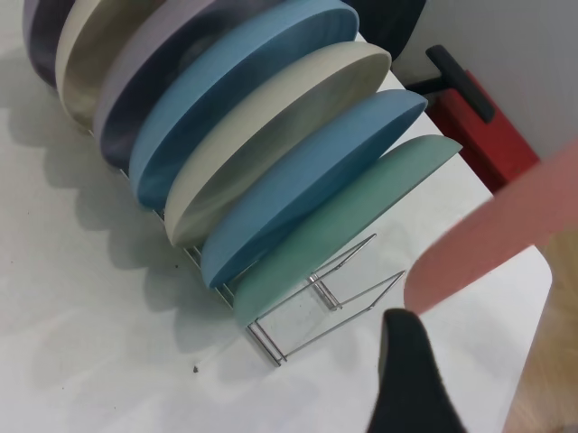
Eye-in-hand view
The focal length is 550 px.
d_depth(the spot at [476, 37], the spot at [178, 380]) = 51.3 in
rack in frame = yes
